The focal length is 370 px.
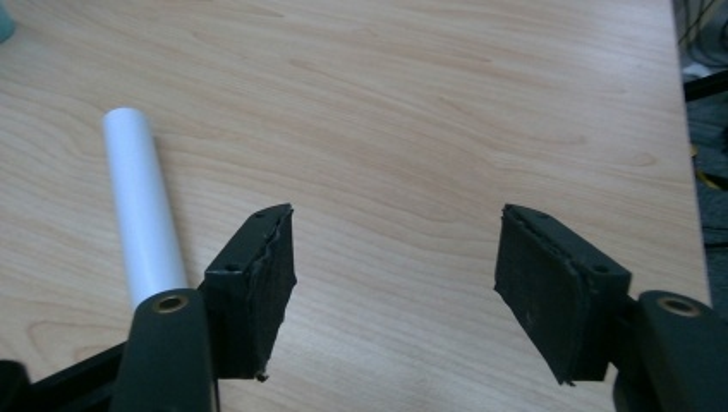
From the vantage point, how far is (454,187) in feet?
0.715

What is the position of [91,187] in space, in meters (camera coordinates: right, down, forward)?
(-0.158, -0.010, 0.215)

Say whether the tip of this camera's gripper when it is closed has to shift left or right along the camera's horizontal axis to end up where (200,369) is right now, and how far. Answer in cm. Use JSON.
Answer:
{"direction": "left", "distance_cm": 3.2}

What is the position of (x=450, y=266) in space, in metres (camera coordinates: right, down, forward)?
(0.045, 0.031, 0.191)

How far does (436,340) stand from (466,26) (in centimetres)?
25.9

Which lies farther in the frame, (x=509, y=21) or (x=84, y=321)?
(x=509, y=21)

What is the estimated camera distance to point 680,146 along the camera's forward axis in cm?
23.9

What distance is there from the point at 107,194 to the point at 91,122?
0.219ft

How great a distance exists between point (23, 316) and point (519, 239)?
0.717ft

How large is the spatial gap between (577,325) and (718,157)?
1384 millimetres

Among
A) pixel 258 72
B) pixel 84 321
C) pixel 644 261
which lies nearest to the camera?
pixel 84 321

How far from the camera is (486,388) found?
159 millimetres

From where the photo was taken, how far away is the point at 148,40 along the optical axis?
0.297 meters

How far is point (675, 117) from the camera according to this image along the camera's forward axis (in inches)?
10.00

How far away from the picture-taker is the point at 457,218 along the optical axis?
0.206 m

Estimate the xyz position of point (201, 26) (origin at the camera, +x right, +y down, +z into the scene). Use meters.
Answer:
(-0.134, -0.149, 0.308)

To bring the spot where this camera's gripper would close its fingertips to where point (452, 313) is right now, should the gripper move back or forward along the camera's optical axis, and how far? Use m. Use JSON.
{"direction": "forward", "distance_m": 0.065}

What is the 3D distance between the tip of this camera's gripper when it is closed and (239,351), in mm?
57

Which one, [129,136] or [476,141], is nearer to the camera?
[129,136]

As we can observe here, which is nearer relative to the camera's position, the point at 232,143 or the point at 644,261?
the point at 644,261

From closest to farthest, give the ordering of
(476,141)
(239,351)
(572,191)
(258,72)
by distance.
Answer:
(239,351) < (572,191) < (476,141) < (258,72)

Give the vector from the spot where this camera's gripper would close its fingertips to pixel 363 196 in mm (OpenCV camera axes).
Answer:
(-9, -12, 101)

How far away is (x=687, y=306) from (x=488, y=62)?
258 millimetres

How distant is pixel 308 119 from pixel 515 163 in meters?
0.136

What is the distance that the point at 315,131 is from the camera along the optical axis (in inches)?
9.52

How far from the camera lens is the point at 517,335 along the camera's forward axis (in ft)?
0.562

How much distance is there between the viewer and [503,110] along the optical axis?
0.255 metres
